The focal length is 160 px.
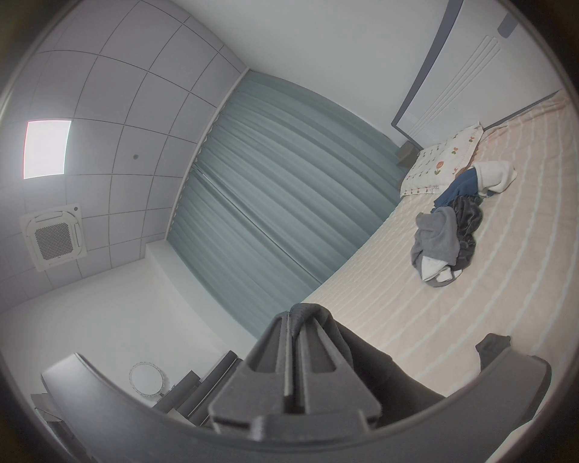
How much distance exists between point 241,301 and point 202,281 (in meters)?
0.852

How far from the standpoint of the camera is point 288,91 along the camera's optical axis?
149.7 cm

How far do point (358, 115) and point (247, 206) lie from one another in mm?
1655

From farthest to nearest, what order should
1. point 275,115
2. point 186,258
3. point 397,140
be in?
point 186,258, point 275,115, point 397,140

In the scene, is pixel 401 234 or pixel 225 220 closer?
pixel 401 234

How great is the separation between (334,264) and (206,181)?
2096 millimetres

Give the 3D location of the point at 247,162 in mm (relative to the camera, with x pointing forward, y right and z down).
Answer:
(1829, -523, -871)

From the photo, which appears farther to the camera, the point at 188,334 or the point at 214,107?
the point at 188,334

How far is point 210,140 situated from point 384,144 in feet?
7.518

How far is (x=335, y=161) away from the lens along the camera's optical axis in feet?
4.958

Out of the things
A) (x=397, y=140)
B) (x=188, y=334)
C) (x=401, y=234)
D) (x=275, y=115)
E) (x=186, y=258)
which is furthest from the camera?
(x=186, y=258)

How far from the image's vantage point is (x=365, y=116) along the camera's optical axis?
1229 millimetres

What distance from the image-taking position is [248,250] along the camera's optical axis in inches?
80.54

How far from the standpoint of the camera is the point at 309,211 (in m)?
1.692

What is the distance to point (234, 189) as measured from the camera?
1953 mm

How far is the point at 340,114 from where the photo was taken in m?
1.395

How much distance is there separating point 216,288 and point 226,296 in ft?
0.773

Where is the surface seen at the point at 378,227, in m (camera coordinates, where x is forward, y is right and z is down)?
(1.480, 0.923, -0.045)

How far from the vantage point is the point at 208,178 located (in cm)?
207.1

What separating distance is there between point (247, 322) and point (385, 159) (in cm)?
296.5

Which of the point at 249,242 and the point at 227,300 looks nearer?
the point at 249,242

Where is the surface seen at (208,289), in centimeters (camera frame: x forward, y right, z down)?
(248.5, -141.3, 101.9)

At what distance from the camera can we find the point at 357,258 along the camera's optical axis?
114.9 cm
